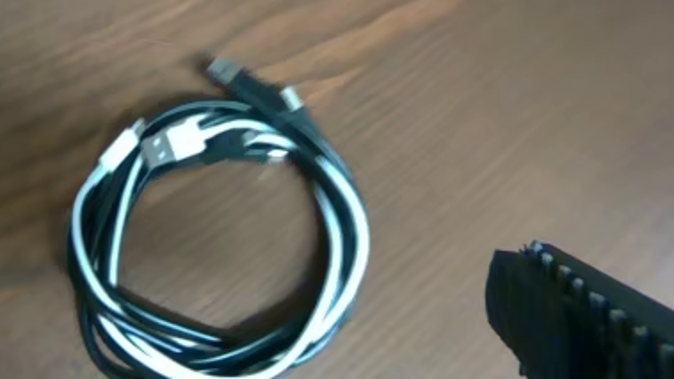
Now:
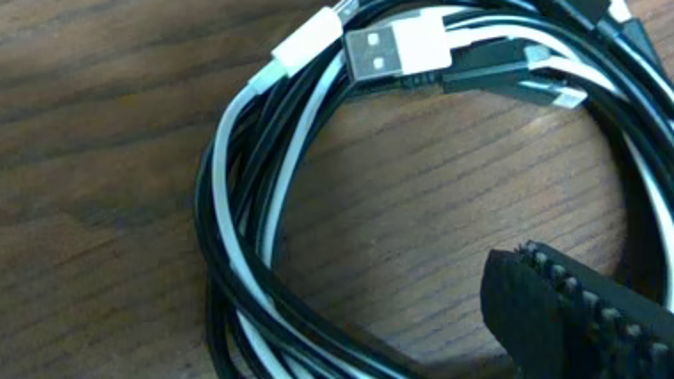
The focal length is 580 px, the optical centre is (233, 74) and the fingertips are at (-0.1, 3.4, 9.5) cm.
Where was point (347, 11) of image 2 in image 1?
[139, 129]
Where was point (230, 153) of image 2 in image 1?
[82, 225]
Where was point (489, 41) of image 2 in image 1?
[225, 132]
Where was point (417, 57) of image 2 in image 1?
[183, 149]
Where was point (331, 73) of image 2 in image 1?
[137, 166]
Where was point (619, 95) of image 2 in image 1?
[301, 151]
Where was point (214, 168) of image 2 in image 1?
[73, 234]
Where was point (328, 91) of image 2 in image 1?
[136, 177]
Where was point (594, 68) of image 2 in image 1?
[284, 138]
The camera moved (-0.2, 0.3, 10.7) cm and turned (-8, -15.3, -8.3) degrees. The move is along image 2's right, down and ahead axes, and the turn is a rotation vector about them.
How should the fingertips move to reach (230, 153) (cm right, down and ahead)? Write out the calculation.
Same point in image 1: (82, 225)
Lens distortion: small
With the camera's turn undone = (82, 225) rotated by (8, 15.3, 8.3) degrees = (228, 126)
Shift in y = 126 - 153 = -27 px
Pixels from centre = 126 - 74 = 52 px
Depth = (focal length * move down - pixels from centre * move ahead) / shift = (580 * 0.3 - 52 * 10.7) / (-27) = (174 - 556.4) / (-27) = -382.4 / (-27) = 14.2 cm
Right of the camera = (x - centre x) * depth / focal length = (230 - 233) * 14.2 / 580 = -0.1 cm
Down from the camera = (y - centre y) * depth / focal length = (153 - 74) * 14.2 / 580 = 1.9 cm
Offset = (right, down, depth) - fingertips = (-0.1, 1.9, 14.2) - (-0.1, 3.4, 9.5) = (0.0, -1.5, 4.7) cm
Between the fingers? no
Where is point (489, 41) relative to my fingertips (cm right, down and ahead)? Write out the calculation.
Same point in image 1: (225, 132)
Lens distortion: small
With the camera's turn undone = (225, 132) rotated by (8, 15.3, 8.3) degrees = (380, 61)
Shift in x = 380 - 489 = -109 px
Pixels from centre = 380 - 233 = 147 px
Depth = (focal length * move right - pixels from centre * move ahead) / shift = (580 * (-0.2) - 147 * 10.7) / (-109) = (-116 - 1572.9) / (-109) = -1688.9 / (-109) = 15.5 cm
Right of the camera = (x - centre x) * depth / focal length = (489 - 233) * 15.5 / 580 = 6.8 cm
Down from the camera = (y - centre y) * depth / focal length = (41 - 74) * 15.5 / 580 = -0.9 cm
Offset = (right, down, depth) - fingertips = (6.8, -0.9, 15.5) - (-0.1, 3.4, 9.5) = (6.9, -4.3, 6.0) cm
Between the fingers? no
